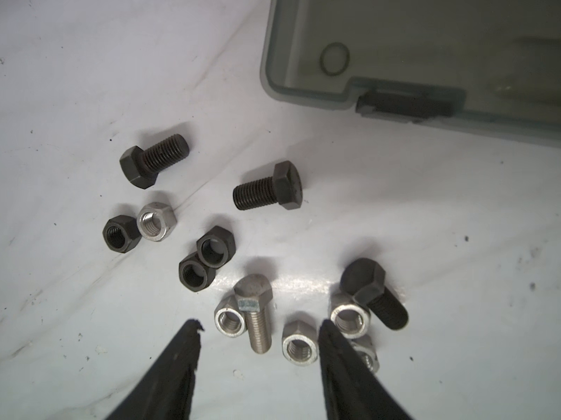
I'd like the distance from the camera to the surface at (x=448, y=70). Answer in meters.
0.126 m
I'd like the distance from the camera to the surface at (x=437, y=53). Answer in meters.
0.125 m
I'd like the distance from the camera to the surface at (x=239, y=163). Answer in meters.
0.152 m
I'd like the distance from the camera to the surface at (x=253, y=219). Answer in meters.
0.160 m
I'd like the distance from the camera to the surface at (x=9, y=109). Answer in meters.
0.166 m
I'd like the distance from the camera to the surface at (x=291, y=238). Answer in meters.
0.159 m
